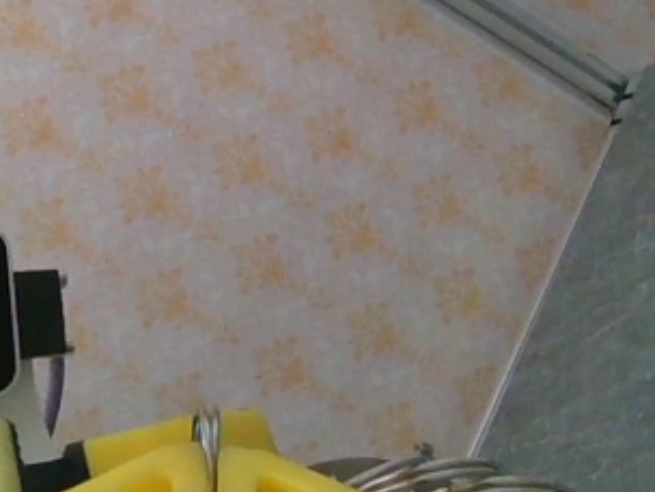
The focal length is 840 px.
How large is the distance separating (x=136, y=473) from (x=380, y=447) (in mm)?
740

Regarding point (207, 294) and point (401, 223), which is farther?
point (401, 223)

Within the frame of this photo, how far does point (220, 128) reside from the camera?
2.552ft

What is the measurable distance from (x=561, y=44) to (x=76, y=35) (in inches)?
18.71

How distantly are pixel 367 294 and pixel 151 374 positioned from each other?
0.213 meters

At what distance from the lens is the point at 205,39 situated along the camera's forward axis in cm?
77.9

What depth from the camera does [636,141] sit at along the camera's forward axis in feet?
2.482

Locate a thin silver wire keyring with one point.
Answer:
[205,424]

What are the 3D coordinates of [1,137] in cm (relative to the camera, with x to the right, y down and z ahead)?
(-29.0, -9.6, 71.7)

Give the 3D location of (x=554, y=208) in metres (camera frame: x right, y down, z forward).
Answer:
(0.224, -0.040, 0.873)

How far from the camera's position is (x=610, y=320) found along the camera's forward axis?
2.145 feet

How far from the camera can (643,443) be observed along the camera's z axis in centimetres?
55.9

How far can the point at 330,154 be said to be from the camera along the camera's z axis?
809mm

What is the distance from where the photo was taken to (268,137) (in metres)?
0.791

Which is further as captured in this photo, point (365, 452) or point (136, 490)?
point (365, 452)

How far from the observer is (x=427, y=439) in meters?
0.816

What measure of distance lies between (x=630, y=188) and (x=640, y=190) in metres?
0.016

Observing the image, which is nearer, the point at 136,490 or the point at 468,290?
the point at 136,490
